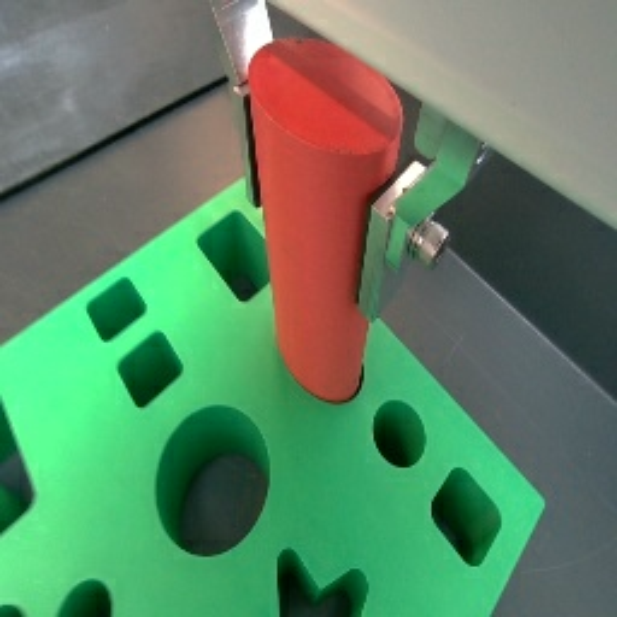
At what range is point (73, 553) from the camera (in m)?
0.16

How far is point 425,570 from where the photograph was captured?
15.9 cm

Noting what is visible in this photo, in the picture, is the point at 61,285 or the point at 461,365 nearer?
the point at 461,365

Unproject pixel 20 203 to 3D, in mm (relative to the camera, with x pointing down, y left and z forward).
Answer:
(-67, 240, 318)

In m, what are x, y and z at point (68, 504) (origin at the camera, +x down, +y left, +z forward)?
(0.066, 0.104, 0.167)

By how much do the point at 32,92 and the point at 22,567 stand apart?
0.988 ft

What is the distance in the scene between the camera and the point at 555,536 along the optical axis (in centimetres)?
21.3

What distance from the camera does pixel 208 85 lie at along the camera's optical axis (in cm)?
39.8

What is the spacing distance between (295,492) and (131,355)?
0.345ft

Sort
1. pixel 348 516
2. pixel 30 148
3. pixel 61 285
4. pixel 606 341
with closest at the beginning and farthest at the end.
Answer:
pixel 348 516 → pixel 606 341 → pixel 61 285 → pixel 30 148

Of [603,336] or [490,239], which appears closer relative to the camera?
[603,336]

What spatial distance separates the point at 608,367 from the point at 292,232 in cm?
24.2

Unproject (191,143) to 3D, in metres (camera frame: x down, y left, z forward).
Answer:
(-0.118, 0.105, 0.358)

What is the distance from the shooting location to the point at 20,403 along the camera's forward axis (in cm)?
18.7

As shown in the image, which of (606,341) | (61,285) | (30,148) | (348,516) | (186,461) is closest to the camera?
(348,516)

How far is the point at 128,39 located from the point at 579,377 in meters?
0.44

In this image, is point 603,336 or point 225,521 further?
point 603,336

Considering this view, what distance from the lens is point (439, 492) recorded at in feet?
0.67

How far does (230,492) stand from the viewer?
21.7cm

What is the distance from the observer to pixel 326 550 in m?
0.16

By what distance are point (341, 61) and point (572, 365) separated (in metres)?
0.24

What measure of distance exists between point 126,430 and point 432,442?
150mm

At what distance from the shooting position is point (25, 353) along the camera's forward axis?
0.20m
